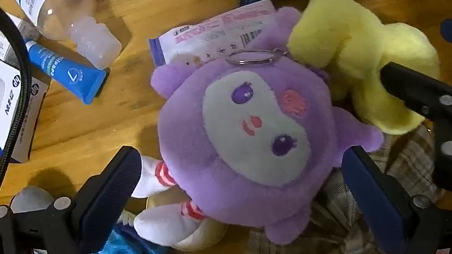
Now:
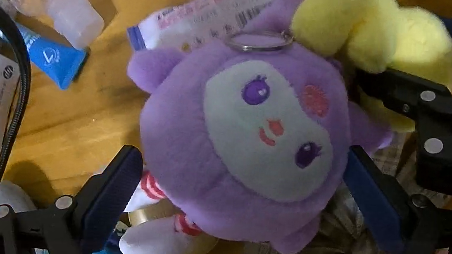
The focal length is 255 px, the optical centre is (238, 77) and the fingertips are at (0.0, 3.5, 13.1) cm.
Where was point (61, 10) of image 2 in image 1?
[83, 35]
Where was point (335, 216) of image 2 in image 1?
[328, 208]
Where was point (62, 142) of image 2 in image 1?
[85, 150]
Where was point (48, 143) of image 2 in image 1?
[72, 151]
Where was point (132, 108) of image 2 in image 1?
[148, 119]
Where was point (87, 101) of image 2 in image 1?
[108, 114]
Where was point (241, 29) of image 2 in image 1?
[244, 47]
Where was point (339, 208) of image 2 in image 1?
[331, 201]
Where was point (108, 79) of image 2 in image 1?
[126, 94]
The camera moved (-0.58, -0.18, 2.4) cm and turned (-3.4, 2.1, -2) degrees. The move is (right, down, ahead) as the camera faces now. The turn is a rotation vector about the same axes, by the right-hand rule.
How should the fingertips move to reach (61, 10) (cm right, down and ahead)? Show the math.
Same point in image 1: (83, 35)
Lens distortion: too large to triangulate
Depth by eye ≈ 12.3 cm
Right of the camera ≈ -10.7 cm
Down from the camera ≈ -4.1 cm
Offset = (right, down, depth) − fingertips = (-10.7, -4.1, 12.3) − (0.0, 3.5, 13.1) = (-10.7, -7.6, -0.8) cm
Between the fingers? no
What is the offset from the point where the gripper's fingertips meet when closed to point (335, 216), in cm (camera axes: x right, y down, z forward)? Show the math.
Same point in image 1: (328, 208)
Lens distortion: too large to triangulate
Depth by eye ≈ 11.2 cm
Right of the camera ≈ 5.1 cm
Down from the camera ≈ 7.3 cm
Offset = (right, down, depth) − fingertips = (5.1, 7.3, 11.2) − (0.0, 3.5, 13.1) = (5.1, 3.8, -1.9) cm
Between the fingers? no
